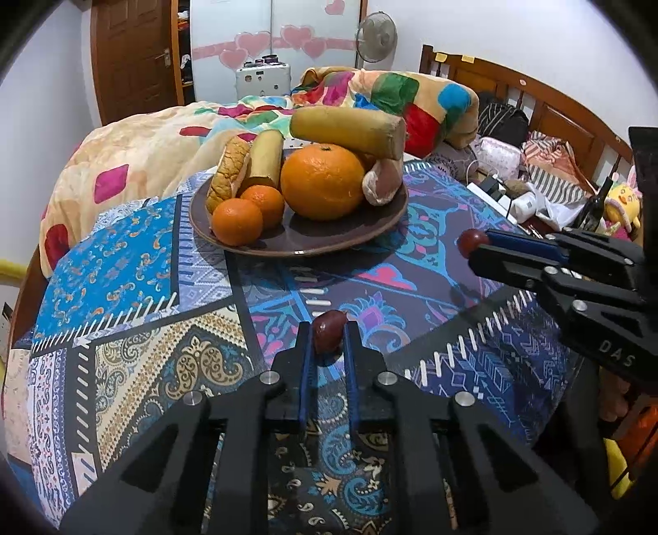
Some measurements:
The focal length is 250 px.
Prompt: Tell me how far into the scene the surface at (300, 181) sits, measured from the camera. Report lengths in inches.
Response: About 6.5 inches

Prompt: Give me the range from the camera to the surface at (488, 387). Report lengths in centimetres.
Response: About 10.7 centimetres

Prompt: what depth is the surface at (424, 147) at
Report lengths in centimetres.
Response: About 54.8 centimetres

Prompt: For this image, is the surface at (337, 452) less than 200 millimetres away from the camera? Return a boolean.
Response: True

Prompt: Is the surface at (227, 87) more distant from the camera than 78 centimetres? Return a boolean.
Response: True

